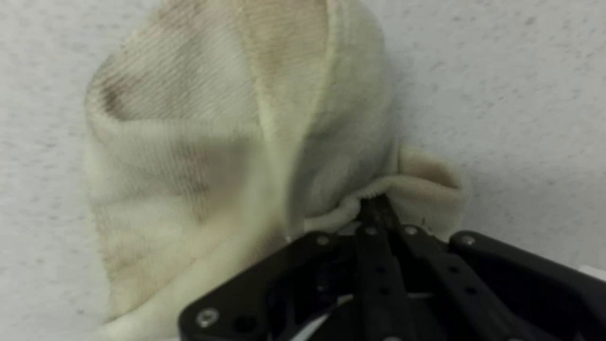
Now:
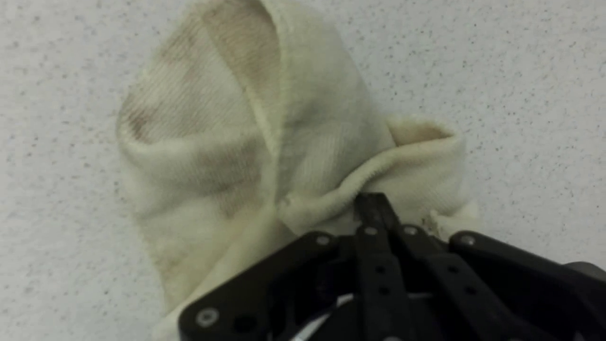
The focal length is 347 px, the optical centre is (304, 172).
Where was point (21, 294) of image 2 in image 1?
hidden
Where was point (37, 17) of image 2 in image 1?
out of view
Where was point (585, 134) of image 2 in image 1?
out of view
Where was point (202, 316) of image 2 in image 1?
on the gripper
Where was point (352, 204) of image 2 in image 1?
moved
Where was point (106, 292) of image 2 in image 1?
hidden
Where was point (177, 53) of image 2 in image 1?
moved
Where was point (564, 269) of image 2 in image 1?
on the gripper
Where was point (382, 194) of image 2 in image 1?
moved
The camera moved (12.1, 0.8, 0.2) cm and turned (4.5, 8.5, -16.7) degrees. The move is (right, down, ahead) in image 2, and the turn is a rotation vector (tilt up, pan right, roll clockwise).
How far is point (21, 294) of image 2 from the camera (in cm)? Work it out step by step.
In image 1: hidden, so can't triangulate
Depth ≈ 18.9 cm
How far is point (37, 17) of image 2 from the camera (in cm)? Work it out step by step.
In image 1: out of view, so can't triangulate
Depth ≈ 14.7 cm
